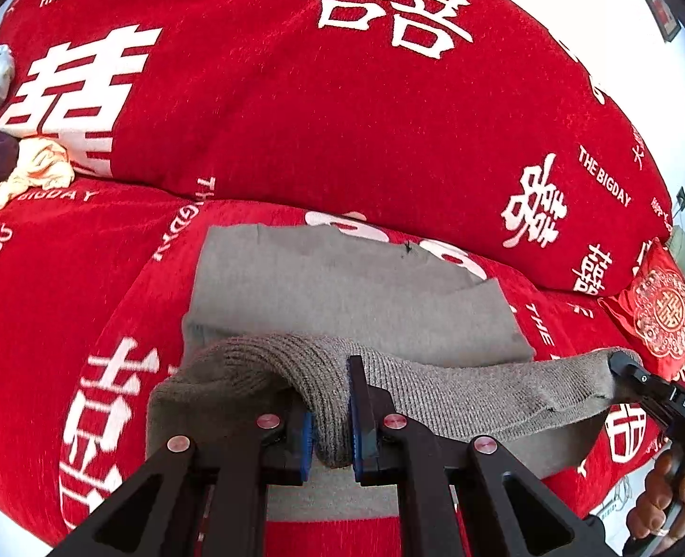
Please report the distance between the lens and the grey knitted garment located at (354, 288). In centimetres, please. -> About 33.7 centimetres
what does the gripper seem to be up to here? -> it looks like it's folding or straightening a piece of clothing.
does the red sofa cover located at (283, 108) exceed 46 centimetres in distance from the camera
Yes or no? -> No
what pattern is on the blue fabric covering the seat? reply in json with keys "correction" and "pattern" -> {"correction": "the fabric covering the seat is red, not blue", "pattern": "white chinese characters and english lettering"}
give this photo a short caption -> grippers handling a grey knit
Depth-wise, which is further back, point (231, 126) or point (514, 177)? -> Point (514, 177)
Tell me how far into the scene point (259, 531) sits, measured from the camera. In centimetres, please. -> About 4.2 centimetres
